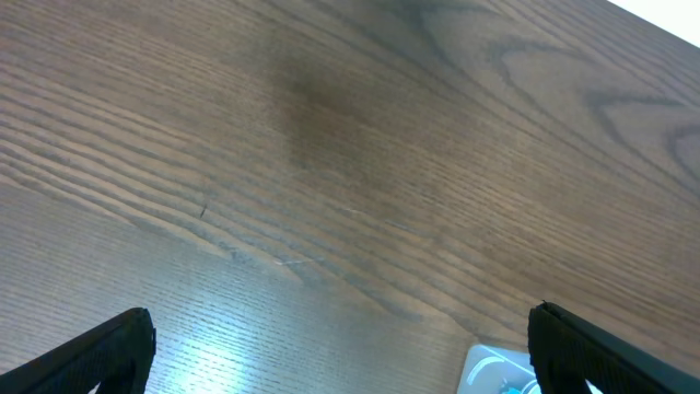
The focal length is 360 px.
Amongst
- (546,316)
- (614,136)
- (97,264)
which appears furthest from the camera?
(614,136)

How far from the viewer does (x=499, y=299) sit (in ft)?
1.042

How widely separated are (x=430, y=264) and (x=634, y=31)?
31.9 centimetres

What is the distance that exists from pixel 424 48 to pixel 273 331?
0.897ft

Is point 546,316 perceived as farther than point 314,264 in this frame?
No

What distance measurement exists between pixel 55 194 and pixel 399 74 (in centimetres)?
28.6

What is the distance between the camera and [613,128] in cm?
34.7

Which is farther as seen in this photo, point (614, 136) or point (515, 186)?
point (614, 136)

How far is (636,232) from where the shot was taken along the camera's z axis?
0.346m

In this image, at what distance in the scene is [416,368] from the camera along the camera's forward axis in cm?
30.1

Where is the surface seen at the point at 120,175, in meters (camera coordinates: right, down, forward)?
(-0.177, -0.017, 0.269)

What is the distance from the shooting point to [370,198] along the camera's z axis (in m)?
0.301

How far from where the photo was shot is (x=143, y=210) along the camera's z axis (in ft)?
0.886

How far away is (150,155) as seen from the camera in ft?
0.895

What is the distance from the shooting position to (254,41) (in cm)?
29.1

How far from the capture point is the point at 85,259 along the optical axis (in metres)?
0.262

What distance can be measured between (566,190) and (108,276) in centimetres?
39.7

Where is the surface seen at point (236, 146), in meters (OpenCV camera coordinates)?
(-0.093, -0.041, 0.285)

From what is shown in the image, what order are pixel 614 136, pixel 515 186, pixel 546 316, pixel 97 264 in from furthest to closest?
pixel 614 136 > pixel 515 186 > pixel 97 264 > pixel 546 316

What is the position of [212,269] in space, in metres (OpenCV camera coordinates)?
(-0.110, 0.056, 0.277)

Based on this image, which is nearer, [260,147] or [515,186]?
[260,147]

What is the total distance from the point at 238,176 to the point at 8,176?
162 mm

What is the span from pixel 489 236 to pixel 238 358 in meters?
0.234
